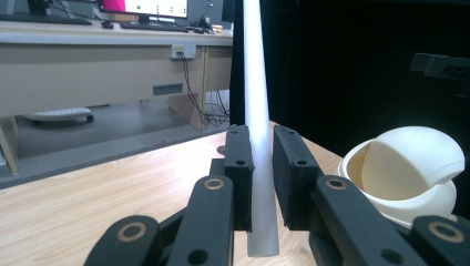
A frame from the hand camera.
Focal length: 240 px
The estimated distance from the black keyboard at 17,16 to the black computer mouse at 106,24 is 42.5 cm.
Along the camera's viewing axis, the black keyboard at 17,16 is 126.4 cm out.
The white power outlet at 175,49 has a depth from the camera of 151.4 cm.
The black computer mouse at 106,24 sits 137.9 cm from the camera.
